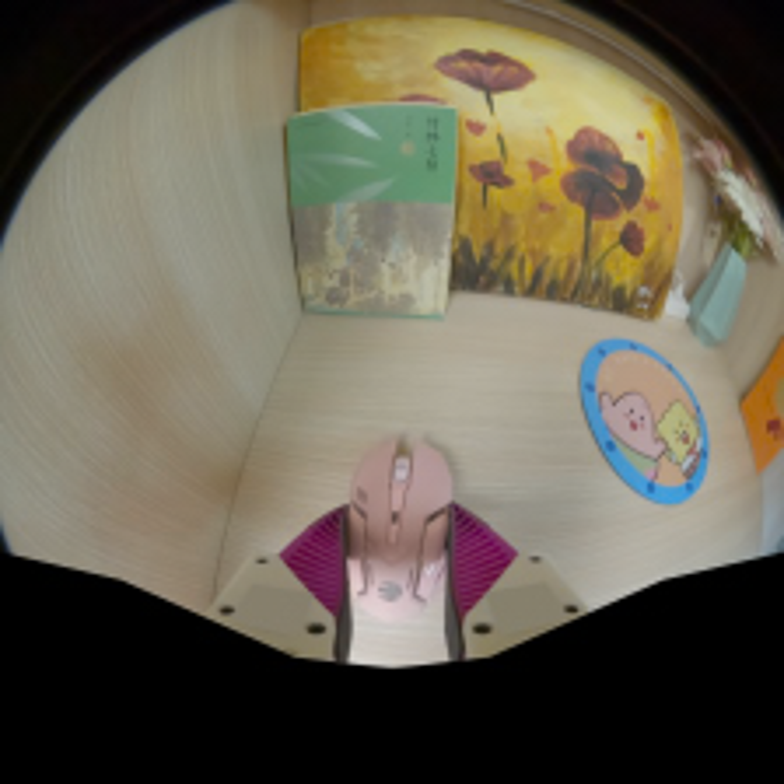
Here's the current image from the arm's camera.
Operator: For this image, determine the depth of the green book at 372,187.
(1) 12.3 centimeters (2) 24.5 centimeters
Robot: 2
